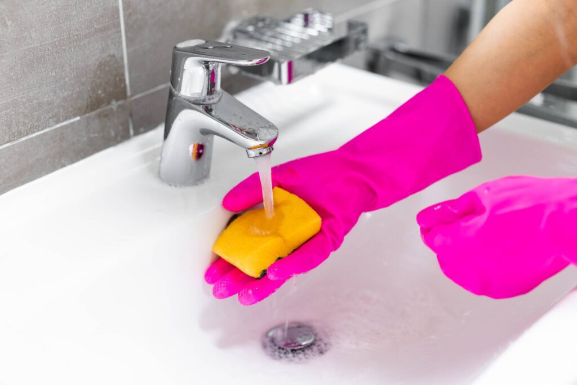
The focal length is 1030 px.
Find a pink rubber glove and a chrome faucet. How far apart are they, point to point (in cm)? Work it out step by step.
Pink rubber glove: pixel (359, 182), depth: about 97.3 cm
Chrome faucet: pixel (208, 111), depth: about 91.3 cm
Gap across the image: about 15.1 cm
Depth gap = 97.3 - 91.3 = 6.0 cm
Straight-line distance = sqrt(gap across the image^2 + depth gap^2) = sqrt(15.1^2 + 6.0^2) = 16.2 cm
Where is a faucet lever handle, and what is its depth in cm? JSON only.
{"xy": [207, 67], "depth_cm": 90.2}
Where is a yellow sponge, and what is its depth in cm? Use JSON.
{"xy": [267, 234], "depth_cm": 91.9}
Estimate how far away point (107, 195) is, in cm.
96.5
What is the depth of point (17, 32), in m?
0.89
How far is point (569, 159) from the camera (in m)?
1.05
